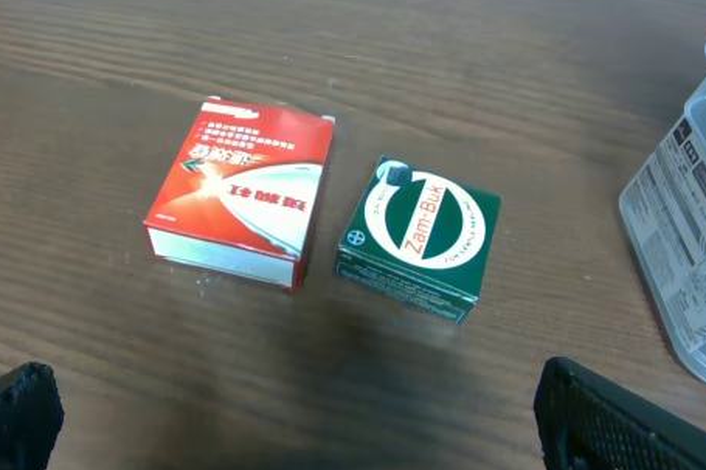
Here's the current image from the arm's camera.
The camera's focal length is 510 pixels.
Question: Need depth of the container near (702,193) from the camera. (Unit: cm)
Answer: roughly 20.5cm

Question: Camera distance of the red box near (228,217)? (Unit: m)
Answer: roughly 0.224m

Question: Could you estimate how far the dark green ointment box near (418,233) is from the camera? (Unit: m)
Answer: roughly 0.227m

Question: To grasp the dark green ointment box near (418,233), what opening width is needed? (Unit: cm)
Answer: roughly 6.1cm

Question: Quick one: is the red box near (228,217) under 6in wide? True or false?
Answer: true

